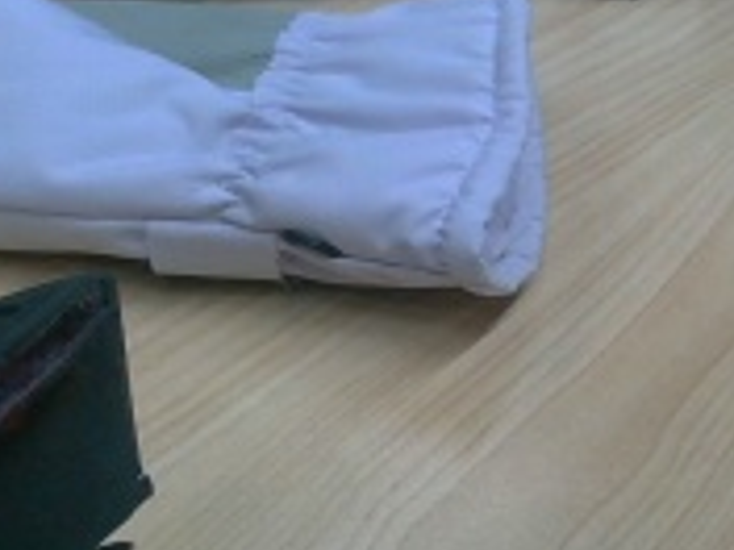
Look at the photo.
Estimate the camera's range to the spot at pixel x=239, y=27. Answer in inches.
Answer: Approximately 12.4 inches.
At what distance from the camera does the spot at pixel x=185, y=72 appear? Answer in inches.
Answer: Approximately 8.2 inches.
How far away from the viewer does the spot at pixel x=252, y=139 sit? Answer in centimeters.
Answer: Approximately 19.5 centimeters.
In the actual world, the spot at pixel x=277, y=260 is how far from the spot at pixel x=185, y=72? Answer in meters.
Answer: Approximately 0.051 meters.
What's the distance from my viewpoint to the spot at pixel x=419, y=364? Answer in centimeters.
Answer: Approximately 18.2 centimeters.
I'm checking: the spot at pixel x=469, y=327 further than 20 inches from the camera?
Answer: No.
